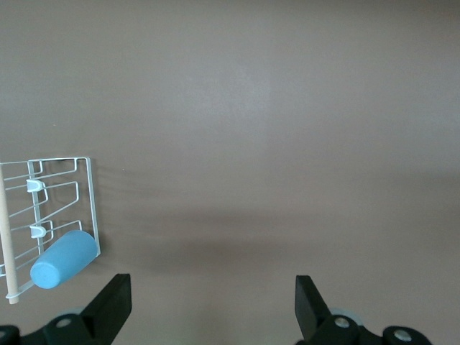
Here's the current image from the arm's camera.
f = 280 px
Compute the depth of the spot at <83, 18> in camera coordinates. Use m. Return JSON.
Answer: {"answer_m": 0.58}
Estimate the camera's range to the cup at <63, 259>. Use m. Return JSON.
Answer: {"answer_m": 0.50}
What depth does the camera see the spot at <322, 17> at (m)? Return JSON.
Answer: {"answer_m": 0.57}
